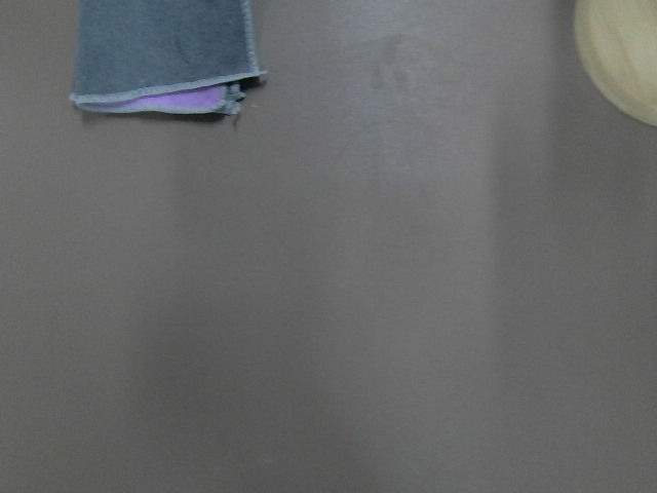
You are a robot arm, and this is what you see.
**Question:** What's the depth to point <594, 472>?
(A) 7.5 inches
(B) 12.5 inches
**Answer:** (B)

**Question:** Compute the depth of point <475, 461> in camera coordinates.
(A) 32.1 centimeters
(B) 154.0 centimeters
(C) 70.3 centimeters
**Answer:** (A)

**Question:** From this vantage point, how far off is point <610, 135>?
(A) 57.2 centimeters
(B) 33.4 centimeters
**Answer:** (B)

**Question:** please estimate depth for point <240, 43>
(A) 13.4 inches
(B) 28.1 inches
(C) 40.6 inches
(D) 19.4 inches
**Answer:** (A)

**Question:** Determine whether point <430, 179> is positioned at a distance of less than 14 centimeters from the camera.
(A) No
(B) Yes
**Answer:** (A)

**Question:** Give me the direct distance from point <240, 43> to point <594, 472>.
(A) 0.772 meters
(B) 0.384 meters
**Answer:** (B)

